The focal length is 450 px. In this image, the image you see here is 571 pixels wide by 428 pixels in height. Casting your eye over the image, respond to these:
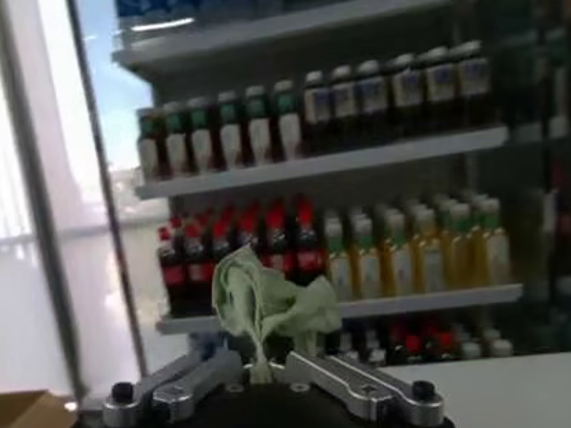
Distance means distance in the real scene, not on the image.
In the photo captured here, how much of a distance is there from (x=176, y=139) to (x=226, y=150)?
0.119 meters

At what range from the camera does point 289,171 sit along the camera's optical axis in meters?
1.015

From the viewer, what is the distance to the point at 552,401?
548mm

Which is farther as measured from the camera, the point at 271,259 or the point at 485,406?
the point at 271,259

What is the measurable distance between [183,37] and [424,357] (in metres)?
0.947

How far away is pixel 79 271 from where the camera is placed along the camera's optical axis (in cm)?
179.9

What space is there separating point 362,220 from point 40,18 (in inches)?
55.78

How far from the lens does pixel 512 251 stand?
1112 mm

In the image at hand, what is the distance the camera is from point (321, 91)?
1008 millimetres

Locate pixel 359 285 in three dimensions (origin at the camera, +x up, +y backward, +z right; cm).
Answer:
(-17.5, -112.5, 17.8)

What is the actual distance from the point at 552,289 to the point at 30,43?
5.999 feet

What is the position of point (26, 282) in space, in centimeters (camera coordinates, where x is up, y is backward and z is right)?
(-29.1, -179.8, -110.0)

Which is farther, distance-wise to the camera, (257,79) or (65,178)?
(65,178)

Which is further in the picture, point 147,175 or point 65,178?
point 65,178

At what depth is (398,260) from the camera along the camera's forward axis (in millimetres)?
1101

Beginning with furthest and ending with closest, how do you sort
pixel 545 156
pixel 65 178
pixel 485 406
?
pixel 65 178, pixel 545 156, pixel 485 406

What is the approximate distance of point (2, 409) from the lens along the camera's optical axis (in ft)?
5.943

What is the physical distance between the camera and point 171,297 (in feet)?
3.791

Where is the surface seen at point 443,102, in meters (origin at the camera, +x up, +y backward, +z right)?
(0.242, -1.037, 0.341)

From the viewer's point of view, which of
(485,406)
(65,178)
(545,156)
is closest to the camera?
(485,406)

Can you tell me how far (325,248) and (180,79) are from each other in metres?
0.579

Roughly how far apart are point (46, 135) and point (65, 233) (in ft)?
1.304

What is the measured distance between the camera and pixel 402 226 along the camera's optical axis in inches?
43.47
